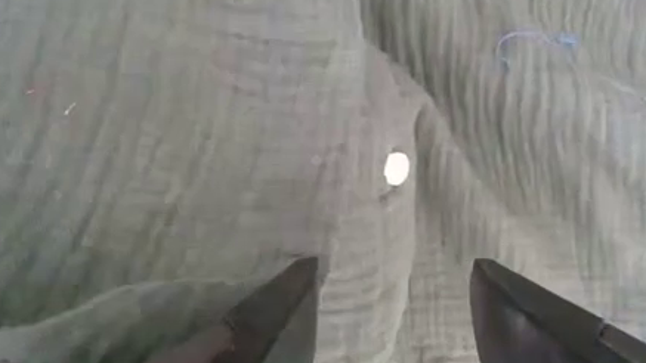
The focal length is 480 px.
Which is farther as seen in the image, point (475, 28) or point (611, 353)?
point (475, 28)

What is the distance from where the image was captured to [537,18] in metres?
0.205

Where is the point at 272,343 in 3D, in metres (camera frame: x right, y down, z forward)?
(-0.007, 0.023, 0.067)

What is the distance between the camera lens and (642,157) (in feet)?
0.663

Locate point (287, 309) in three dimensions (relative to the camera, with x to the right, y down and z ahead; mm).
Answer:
(-6, 21, 78)

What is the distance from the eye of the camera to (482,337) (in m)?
0.093

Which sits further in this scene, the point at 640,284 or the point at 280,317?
the point at 640,284

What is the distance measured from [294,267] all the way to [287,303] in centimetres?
1.7

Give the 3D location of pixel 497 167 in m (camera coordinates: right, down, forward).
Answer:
(0.075, -0.006, 0.202)

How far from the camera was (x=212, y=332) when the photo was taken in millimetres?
69

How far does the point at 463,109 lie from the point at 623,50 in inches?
3.26

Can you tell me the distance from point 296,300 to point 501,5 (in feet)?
0.562

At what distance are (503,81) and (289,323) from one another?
0.159m

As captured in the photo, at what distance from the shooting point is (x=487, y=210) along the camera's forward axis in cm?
19.6

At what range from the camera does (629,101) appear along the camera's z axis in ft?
0.679

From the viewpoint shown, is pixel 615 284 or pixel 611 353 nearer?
pixel 611 353

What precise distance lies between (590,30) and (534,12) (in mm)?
28

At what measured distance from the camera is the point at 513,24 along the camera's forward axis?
0.661 ft

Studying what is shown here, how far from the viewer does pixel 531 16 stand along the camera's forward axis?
20.4cm

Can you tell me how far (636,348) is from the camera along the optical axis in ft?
0.207
